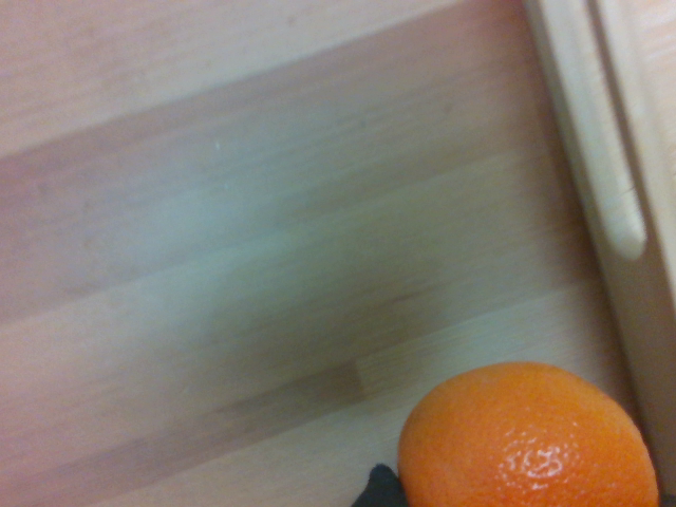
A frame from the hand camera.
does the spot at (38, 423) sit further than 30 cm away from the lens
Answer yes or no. no
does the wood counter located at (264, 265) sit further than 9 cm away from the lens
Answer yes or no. yes
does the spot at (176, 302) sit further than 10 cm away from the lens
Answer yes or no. yes
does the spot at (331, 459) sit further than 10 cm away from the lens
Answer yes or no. yes
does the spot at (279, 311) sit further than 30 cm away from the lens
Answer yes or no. no
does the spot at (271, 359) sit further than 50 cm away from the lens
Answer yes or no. no
